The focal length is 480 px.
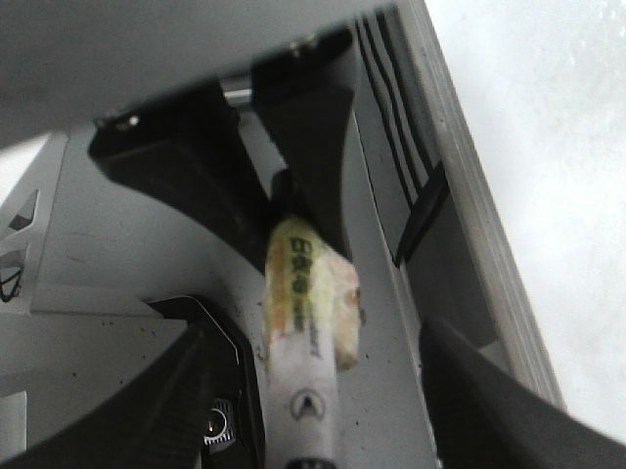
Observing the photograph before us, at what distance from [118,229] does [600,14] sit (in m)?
1.122

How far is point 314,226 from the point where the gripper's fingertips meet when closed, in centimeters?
3.3

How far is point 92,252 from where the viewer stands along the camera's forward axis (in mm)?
1136

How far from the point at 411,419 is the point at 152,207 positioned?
767 millimetres

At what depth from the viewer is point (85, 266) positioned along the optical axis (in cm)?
112.4

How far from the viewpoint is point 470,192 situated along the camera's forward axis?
0.263 m

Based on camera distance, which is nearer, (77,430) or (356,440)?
(77,430)

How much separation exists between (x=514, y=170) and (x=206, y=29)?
0.709 ft

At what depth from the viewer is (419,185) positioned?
0.459m

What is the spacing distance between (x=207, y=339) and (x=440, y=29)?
0.260 meters

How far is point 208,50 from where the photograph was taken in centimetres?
6.8

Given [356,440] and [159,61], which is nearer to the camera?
[159,61]

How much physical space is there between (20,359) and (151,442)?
0.544 metres

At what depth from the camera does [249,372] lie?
976 mm

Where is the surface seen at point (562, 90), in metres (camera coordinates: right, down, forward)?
(0.119, -0.065, 0.233)

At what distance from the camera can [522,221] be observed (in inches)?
9.52

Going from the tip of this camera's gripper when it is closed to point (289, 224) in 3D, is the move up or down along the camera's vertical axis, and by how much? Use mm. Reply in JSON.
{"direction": "up", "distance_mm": 32}

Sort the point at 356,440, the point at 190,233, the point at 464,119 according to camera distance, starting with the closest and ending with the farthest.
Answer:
1. the point at 464,119
2. the point at 356,440
3. the point at 190,233

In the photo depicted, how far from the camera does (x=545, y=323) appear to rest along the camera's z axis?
0.227m

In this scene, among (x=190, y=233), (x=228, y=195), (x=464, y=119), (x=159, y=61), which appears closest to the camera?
(x=159, y=61)

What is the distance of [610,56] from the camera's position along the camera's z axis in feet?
0.715

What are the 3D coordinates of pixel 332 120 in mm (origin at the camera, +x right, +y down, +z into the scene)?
(3, -22, 100)

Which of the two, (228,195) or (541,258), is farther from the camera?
(541,258)

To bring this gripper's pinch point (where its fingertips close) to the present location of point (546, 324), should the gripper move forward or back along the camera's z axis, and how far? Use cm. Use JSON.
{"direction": "forward", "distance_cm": 11.0}

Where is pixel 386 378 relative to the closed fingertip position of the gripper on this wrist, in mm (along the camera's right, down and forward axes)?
(146, 293, 893)

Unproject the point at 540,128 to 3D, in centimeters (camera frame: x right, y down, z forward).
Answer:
(11.1, -4.8, 24.0)

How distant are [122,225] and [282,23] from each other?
1192 mm
